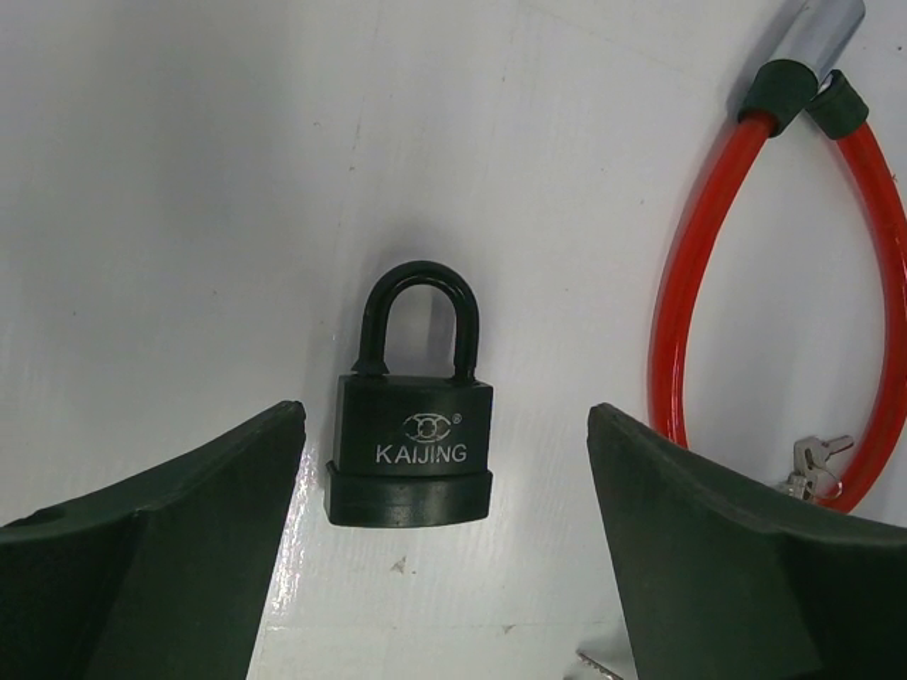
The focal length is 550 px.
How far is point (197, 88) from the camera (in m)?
0.166
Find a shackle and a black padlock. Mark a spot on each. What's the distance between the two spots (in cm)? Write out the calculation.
Shackle: pixel (420, 272), depth: about 18.5 cm
Black padlock: pixel (407, 466), depth: about 18.0 cm
Offset across the image: about 6.4 cm
Depth offset = 18.5 - 18.0 = 0.5 cm
Total distance = sqrt(offset across the image^2 + depth offset^2) = sqrt(6.4^2 + 0.5^2) = 6.4 cm
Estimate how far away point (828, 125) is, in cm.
24.0
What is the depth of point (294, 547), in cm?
19.8
